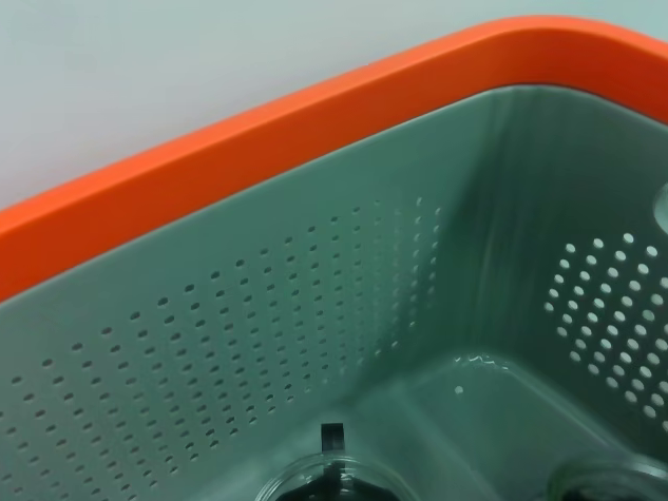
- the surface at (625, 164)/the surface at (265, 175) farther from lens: surface at (625, 164)
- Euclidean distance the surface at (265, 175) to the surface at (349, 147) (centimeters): 3.4
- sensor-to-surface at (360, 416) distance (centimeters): 34.5
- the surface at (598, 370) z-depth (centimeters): 31.9
